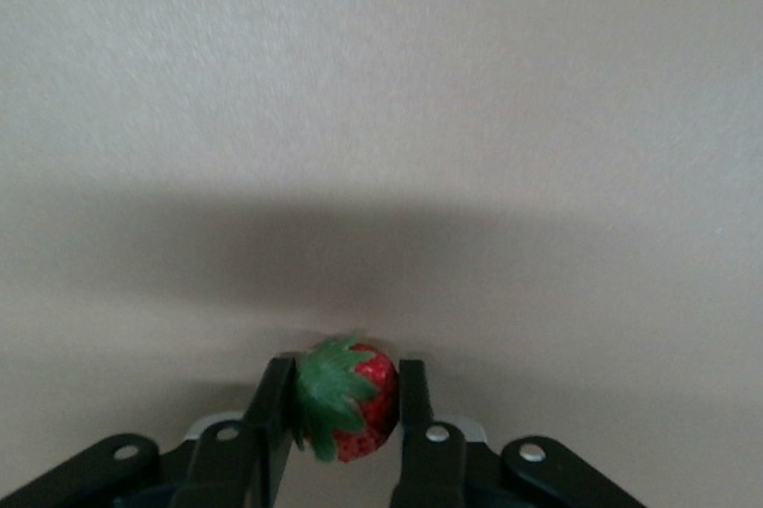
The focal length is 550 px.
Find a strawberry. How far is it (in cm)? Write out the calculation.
Position in the image: (348, 383)
Edges: (345, 338), (345, 460)
Size in pixels = 460 - 338 = 122 px
Real size: about 3.1 cm
Depth = focal length * real size / size in pixels = 550 * 3.1 / 122 = 14.0 cm
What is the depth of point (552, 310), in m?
0.17
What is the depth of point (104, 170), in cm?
15.1
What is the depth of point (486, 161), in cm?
16.6
